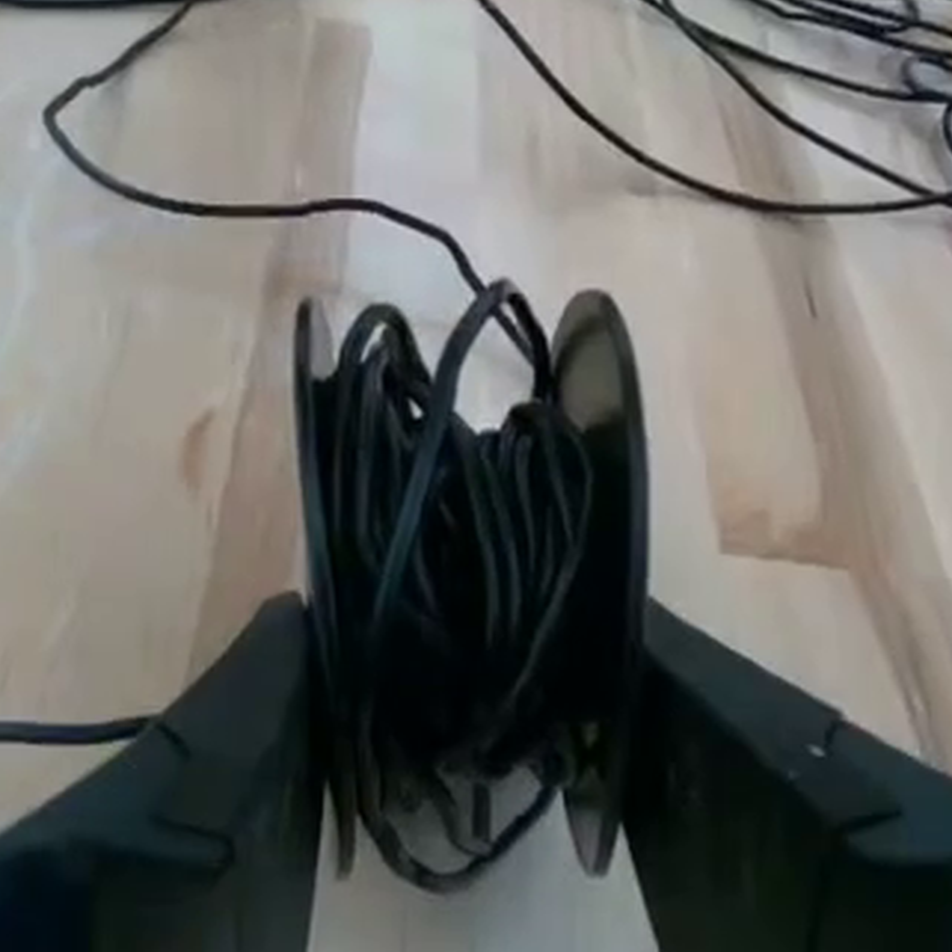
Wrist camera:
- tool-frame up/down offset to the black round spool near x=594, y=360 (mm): 31 up
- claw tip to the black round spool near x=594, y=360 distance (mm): 37
